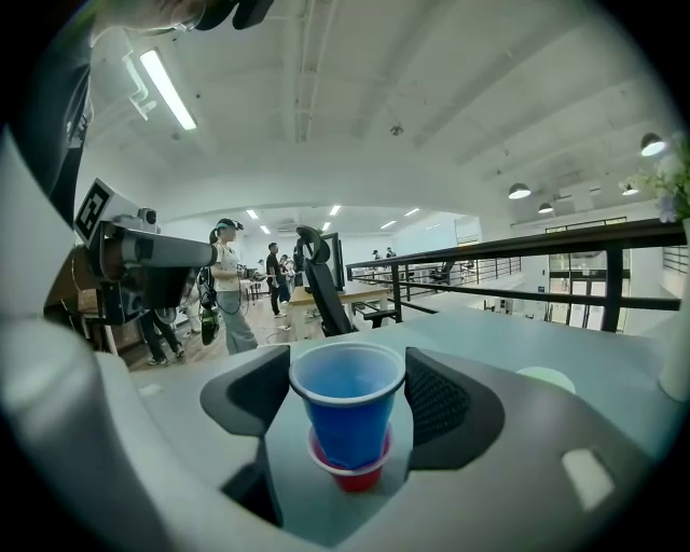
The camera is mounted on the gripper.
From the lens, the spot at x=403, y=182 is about three hundred twenty centimetres away.
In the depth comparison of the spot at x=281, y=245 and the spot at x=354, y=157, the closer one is the spot at x=354, y=157.
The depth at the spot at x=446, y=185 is three hundred forty-eight centimetres.
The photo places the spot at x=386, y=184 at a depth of three hundred eleven centimetres.
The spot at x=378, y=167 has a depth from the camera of three hundred one centimetres.
